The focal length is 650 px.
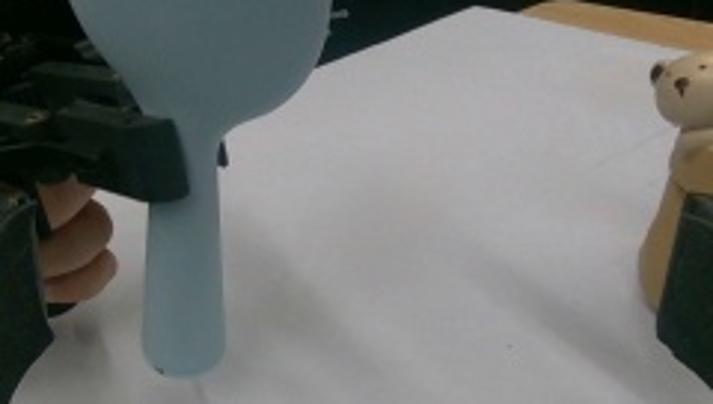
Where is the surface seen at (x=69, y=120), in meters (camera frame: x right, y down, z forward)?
(-0.079, -0.023, 0.171)

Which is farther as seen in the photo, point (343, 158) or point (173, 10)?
point (343, 158)

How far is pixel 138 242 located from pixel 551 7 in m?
0.468

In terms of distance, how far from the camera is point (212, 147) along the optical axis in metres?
0.176

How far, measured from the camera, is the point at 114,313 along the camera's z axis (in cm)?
30.4

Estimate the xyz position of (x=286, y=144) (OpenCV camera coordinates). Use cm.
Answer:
(-4.8, -3.9, 43.7)

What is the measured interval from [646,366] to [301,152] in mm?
247

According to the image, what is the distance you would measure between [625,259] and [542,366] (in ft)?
0.240

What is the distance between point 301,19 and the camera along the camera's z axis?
6.23 inches

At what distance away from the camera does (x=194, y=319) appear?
19.6 cm

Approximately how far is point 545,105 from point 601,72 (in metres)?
0.059

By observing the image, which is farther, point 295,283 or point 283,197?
point 283,197

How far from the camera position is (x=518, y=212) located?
1.080 ft

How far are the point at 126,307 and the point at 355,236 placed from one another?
0.119 meters

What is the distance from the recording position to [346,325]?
276mm

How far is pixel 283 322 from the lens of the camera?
284 millimetres

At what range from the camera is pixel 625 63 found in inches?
18.11

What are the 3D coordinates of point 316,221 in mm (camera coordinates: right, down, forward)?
(-22, 10, 349)

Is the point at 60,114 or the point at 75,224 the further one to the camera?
the point at 75,224

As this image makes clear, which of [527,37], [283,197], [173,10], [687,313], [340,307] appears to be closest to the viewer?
[687,313]

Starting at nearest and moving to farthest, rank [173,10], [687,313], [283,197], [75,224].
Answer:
[687,313], [173,10], [75,224], [283,197]

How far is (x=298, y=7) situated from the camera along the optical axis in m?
0.156

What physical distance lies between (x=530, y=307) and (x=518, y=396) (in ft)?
0.154
